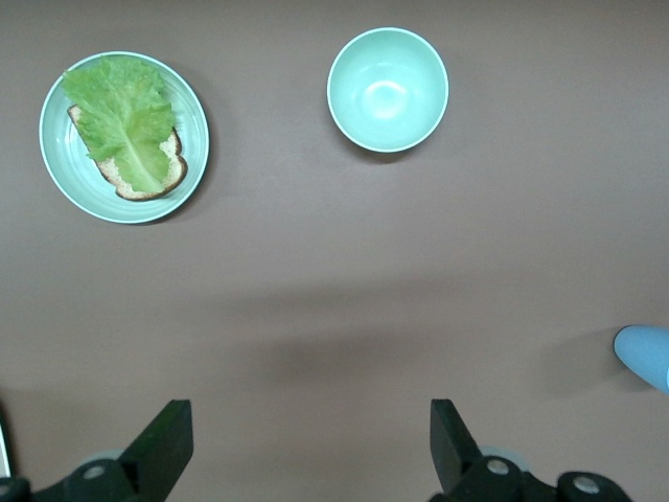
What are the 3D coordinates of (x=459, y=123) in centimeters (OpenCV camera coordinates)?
(15.3, -16.6, 50.9)

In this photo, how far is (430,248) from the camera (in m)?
0.527

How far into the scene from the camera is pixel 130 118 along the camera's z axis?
1.539 ft

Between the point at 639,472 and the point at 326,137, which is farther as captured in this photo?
the point at 639,472

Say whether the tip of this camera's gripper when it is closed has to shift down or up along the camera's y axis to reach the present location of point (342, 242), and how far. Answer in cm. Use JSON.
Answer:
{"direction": "up", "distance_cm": 8.0}

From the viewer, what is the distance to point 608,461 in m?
0.566

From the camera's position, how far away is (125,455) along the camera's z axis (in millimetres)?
116

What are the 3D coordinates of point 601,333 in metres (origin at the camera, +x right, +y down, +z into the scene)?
(0.357, 0.105, 0.544)

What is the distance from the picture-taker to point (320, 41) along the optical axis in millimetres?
495

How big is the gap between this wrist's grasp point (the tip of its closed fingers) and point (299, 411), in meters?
0.415

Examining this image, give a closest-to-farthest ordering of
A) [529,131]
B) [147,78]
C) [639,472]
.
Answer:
[147,78], [529,131], [639,472]

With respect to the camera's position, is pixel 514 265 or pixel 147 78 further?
pixel 514 265

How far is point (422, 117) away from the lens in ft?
1.583

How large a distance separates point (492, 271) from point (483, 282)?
0.064 feet

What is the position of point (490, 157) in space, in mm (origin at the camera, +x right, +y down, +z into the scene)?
(195, -125, 514)

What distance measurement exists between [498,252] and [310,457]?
14.82 inches

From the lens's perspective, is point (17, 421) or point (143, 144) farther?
point (17, 421)

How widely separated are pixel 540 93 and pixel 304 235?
0.348 meters

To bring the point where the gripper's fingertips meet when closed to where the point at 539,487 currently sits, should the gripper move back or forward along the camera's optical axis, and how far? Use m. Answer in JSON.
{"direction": "back", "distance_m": 0.061}

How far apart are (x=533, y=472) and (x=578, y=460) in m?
0.065

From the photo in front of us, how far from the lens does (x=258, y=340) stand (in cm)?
53.7

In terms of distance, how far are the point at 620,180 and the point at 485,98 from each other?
0.207m

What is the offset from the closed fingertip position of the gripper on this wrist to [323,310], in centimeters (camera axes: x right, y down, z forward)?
(-0.8, 0.9, 36.9)

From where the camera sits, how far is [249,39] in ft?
1.619

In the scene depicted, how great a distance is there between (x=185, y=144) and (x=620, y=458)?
726mm

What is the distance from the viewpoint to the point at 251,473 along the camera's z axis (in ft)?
1.832

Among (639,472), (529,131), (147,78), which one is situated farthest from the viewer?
(639,472)
